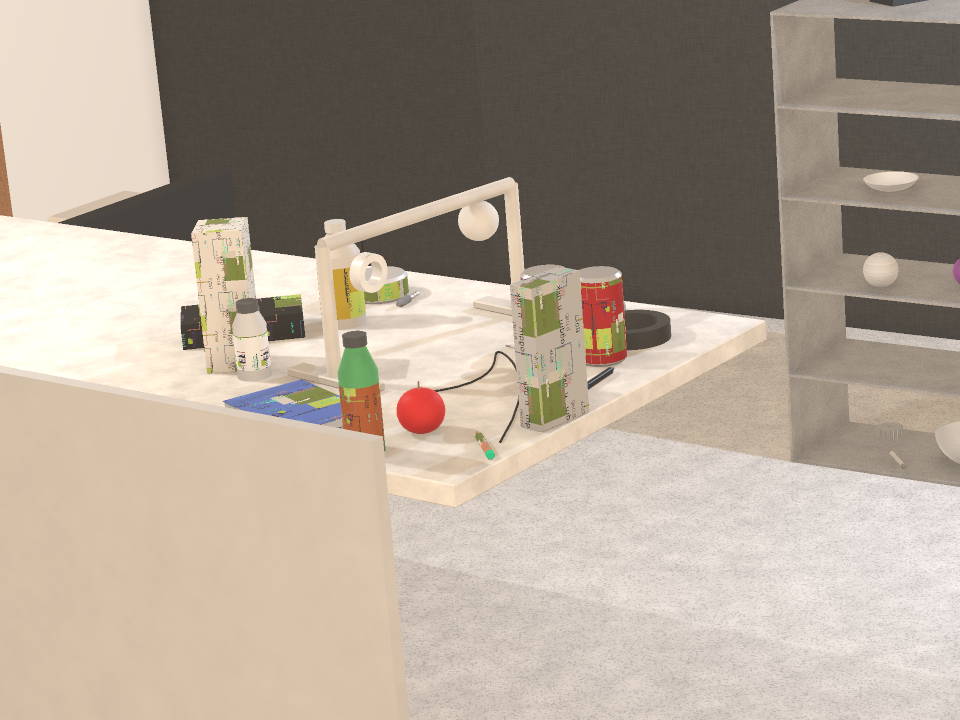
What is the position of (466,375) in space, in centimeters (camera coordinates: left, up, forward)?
(1.8, -2.1, 362.8)

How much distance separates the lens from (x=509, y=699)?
4.427m

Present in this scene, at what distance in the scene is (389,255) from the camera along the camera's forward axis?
686.4 cm

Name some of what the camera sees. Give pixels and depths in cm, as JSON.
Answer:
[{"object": "bottle", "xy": [359, 387], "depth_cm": 332.2}, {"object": "can", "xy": [603, 316], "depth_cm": 359.3}]

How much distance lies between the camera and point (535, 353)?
335.7 cm

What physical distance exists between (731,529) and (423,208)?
1555mm

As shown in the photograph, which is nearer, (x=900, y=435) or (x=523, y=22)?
(x=900, y=435)

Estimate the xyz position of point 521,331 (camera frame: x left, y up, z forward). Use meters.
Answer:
(-0.051, 0.035, 3.363)

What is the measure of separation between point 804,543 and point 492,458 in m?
1.765

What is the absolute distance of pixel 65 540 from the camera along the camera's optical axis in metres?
3.464

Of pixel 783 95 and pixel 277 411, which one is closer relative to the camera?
pixel 277 411

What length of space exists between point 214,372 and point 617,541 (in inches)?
58.71

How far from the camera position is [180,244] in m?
4.387

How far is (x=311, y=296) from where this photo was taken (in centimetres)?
404.3

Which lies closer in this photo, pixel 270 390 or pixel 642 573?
pixel 270 390

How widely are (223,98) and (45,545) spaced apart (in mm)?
3647

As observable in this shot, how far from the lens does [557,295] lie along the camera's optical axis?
336.7 cm

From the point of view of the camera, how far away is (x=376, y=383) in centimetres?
333.4
